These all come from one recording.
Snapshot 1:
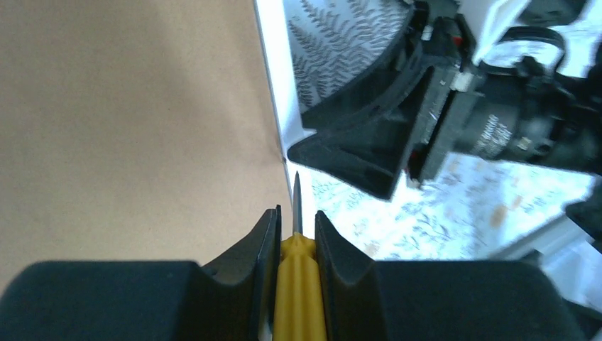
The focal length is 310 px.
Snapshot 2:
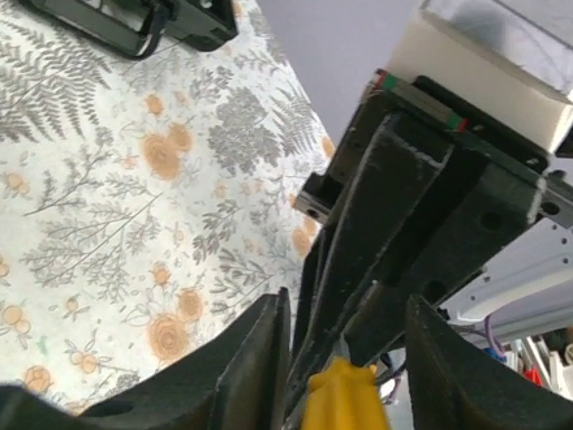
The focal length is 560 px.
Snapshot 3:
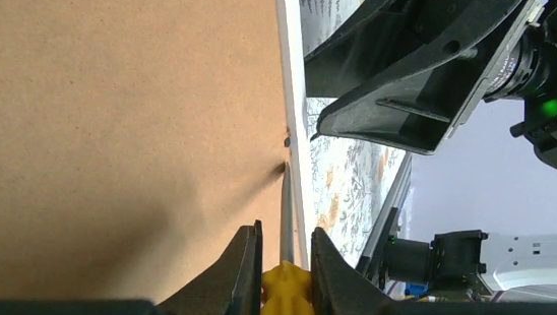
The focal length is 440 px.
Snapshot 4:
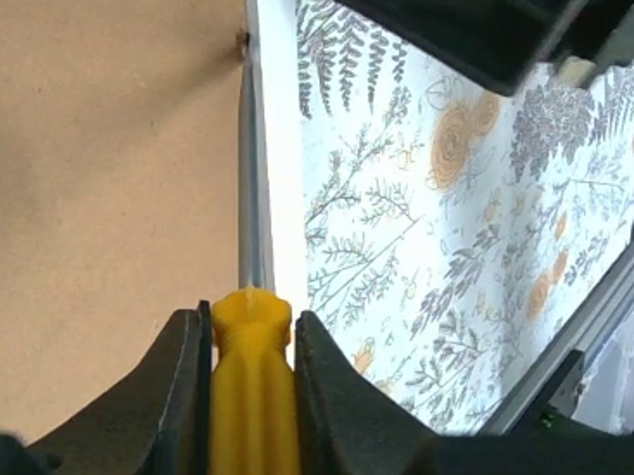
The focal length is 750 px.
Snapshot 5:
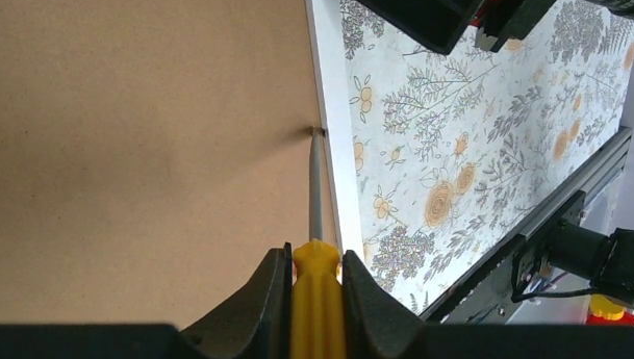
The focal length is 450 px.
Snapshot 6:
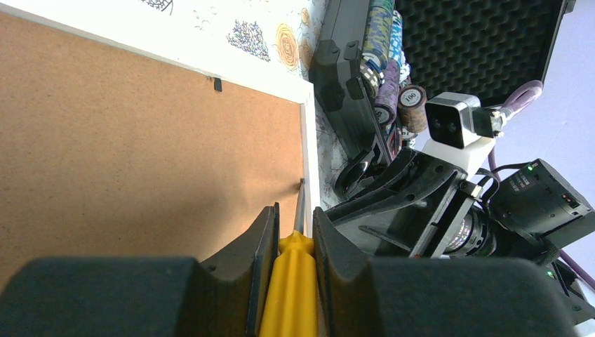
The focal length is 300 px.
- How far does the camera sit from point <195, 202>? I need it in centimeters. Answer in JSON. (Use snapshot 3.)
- {"answer_cm": 15.1}
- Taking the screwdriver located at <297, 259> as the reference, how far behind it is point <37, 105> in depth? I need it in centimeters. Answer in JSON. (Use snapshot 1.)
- {"answer_cm": 6.5}
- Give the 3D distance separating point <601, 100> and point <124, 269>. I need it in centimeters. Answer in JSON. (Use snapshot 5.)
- {"answer_cm": 64.9}
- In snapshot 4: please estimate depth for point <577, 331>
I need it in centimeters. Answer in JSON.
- {"answer_cm": 67.7}
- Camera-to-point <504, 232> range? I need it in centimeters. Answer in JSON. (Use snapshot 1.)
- {"answer_cm": 44.8}
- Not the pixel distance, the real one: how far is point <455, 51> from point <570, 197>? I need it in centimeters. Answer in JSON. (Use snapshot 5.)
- {"answer_cm": 40.0}
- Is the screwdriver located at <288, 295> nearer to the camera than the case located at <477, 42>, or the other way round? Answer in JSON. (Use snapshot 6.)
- {"answer": "screwdriver"}
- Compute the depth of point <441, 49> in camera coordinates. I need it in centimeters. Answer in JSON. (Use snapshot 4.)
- {"answer_cm": 20.3}
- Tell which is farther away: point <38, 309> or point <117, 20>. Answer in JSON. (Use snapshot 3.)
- {"answer": "point <117, 20>"}
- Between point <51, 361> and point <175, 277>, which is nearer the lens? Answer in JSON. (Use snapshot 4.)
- {"answer": "point <51, 361>"}
